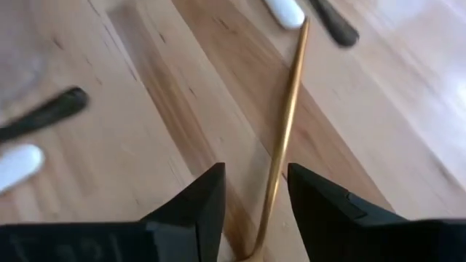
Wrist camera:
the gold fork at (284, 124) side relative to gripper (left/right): right
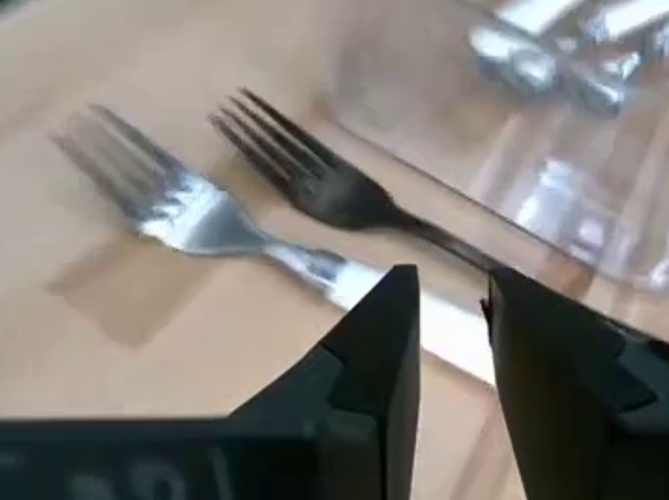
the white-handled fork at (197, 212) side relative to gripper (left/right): left
